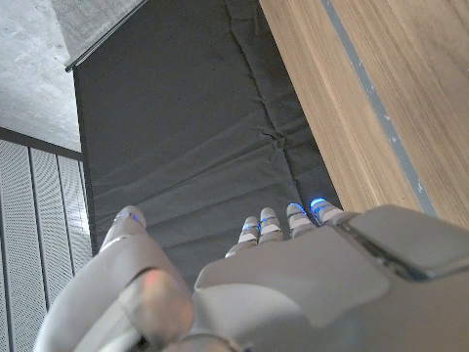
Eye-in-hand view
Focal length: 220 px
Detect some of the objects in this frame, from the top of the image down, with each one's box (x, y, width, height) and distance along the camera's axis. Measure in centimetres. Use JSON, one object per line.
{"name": "wooden panel", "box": [261, 0, 159, 211], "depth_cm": 30.9}
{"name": "black fabric curtain", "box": [74, 0, 266, 286], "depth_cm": 74.3}

